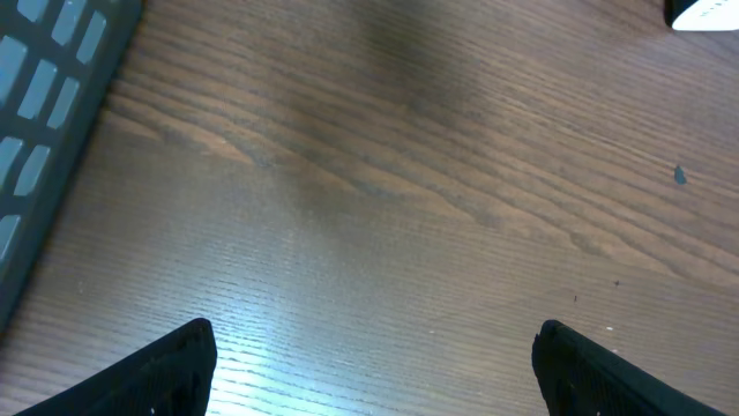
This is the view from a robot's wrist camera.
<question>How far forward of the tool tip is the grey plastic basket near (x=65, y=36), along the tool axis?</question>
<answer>114 mm</answer>
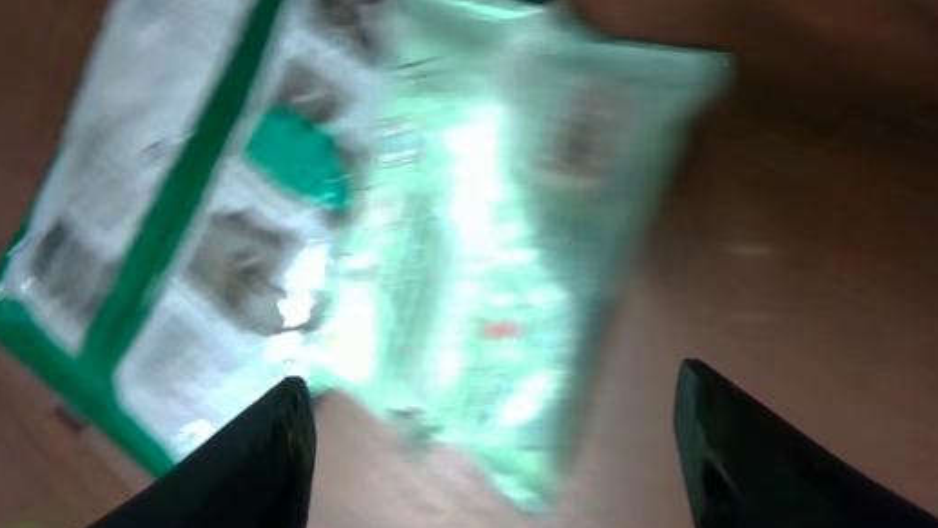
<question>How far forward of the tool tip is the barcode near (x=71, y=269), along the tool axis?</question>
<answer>113 mm</answer>
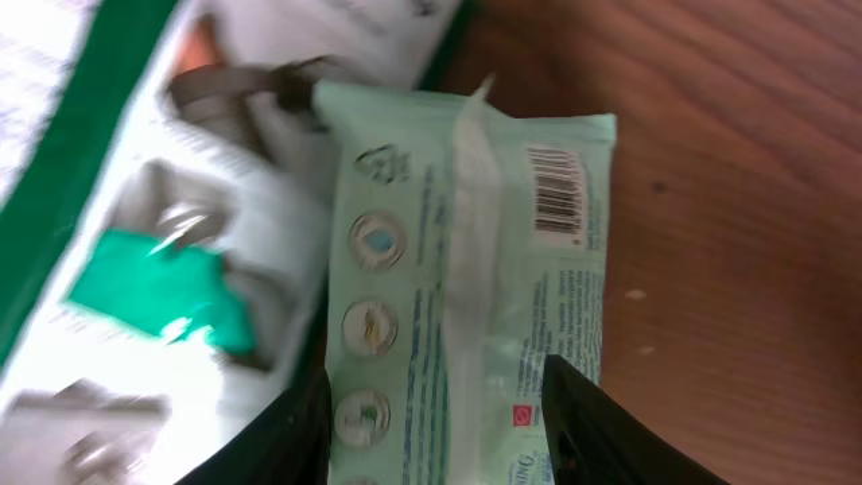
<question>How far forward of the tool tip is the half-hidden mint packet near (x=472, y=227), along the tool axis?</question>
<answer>16 mm</answer>
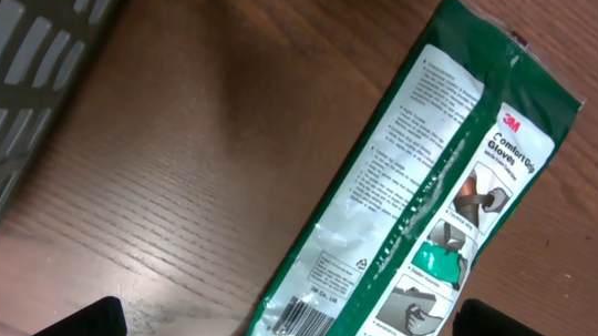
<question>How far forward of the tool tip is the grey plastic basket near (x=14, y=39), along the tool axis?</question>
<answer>54 mm</answer>
